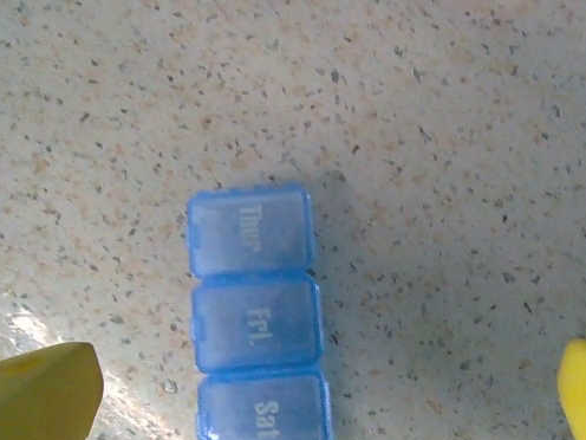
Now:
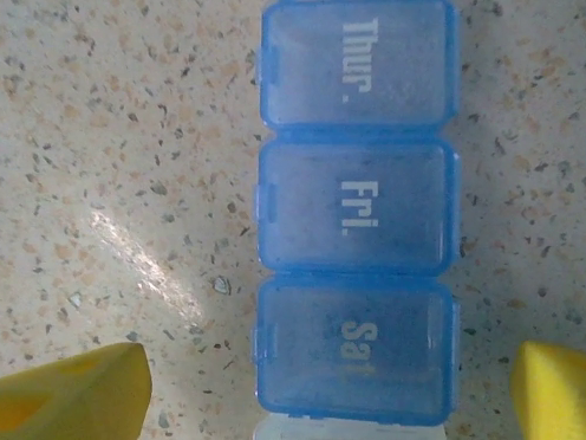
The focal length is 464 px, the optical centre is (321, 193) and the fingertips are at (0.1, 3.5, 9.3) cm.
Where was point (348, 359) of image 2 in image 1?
[261, 428]
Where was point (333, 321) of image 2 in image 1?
[249, 403]
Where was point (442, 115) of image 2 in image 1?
[306, 261]
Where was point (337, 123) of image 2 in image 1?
[241, 271]
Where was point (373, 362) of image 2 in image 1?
[278, 427]
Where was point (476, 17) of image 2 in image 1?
[329, 182]
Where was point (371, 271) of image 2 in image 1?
[271, 366]
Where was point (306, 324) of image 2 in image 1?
[232, 408]
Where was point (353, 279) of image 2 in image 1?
[260, 373]
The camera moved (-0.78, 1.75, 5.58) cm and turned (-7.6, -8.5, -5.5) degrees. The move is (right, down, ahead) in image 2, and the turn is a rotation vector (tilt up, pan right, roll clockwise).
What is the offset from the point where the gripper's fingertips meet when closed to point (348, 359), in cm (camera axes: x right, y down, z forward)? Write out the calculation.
In image 1: (261, 428)
Lens distortion: small
Corrected for the turn = (261, 428) rotated by (7.6, 8.5, 5.5) degrees = (314, 350)
Parallax in x = 314 - 348 = -34 px
Pixels from centre = 314 - 321 = -7 px
Depth = (focal length * move right - pixels from centre * move ahead) / parallax = (464 * (-0.78) - (-7) * 5.58) / (-34) = (-361.92 - (-39.06)) / (-34) = -322.86 / (-34) = 9.5 cm
Right of the camera = (x - centre x) * depth / focal length = (348 - 321) * 9.5 / 464 = 0.6 cm
Down from the camera = (y - centre y) * depth / focal length = (359 - 193) * 9.5 / 464 = 3.4 cm
From the fingertips = (right, down, depth) - fingertips = (0.6, 3.4, 9.5) - (0.1, 3.5, 9.3) = (0.5, -0.1, 0.2) cm
Between the fingers? yes
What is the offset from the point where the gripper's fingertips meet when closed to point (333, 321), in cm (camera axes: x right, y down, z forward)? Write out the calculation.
In image 1: (249, 403)
Lens distortion: small
Corrected for the turn = (249, 403) rotated by (7.6, 8.5, 5.5) degrees = (304, 326)
Parallax in x = 304 - 333 = -29 px
Pixels from centre = 304 - 321 = -17 px
Depth = (focal length * move right - pixels from centre * move ahead) / parallax = (464 * (-0.78) - (-17) * 5.58) / (-29) = (-361.92 - (-94.86)) / (-29) = -267.06 / (-29) = 9.2 cm
Right of the camera = (x - centre x) * depth / focal length = (333 - 321) * 9.2 / 464 = 0.2 cm
Down from the camera = (y - centre y) * depth / focal length = (321 - 193) * 9.2 / 464 = 2.5 cm
From the fingertips = (right, down, depth) - fingertips = (0.2, 2.5, 9.2) - (0.1, 3.5, 9.3) = (0.1, -1.0, -0.1) cm
Between the fingers? yes
